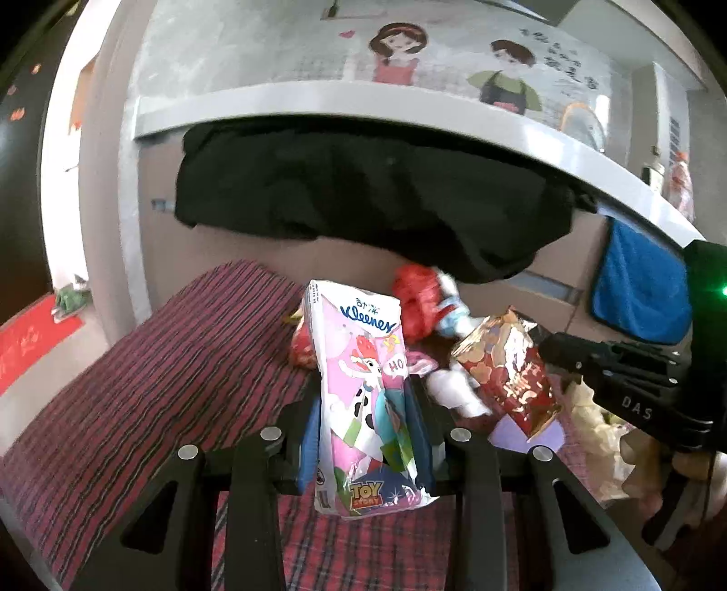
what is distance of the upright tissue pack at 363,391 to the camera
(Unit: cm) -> 10.9 cm
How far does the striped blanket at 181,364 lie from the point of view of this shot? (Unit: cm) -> 26.1 cm
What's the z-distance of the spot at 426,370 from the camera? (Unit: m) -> 0.309 m
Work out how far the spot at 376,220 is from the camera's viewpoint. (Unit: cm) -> 36.4 cm
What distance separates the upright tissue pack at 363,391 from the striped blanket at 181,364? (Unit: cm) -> 25.7 cm
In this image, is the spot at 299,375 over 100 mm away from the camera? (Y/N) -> Y
